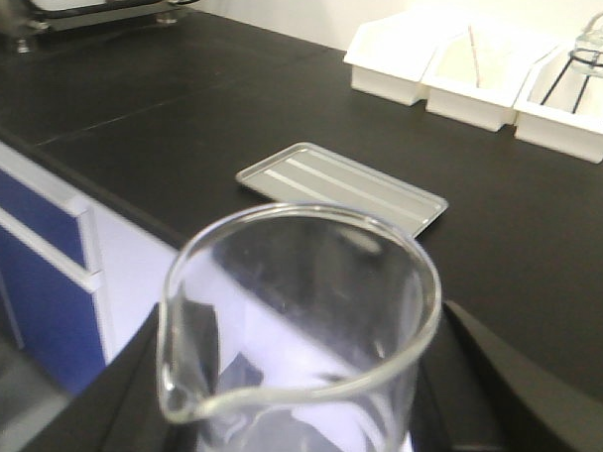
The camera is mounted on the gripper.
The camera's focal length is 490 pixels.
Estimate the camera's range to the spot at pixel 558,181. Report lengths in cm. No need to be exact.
69 cm.

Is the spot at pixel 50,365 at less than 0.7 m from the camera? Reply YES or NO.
NO.

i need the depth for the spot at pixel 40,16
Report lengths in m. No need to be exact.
0.97 m.

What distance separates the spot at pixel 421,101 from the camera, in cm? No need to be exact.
91 cm.

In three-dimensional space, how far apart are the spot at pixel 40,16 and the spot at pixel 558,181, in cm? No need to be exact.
99 cm.

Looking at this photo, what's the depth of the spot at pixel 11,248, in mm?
945 mm.

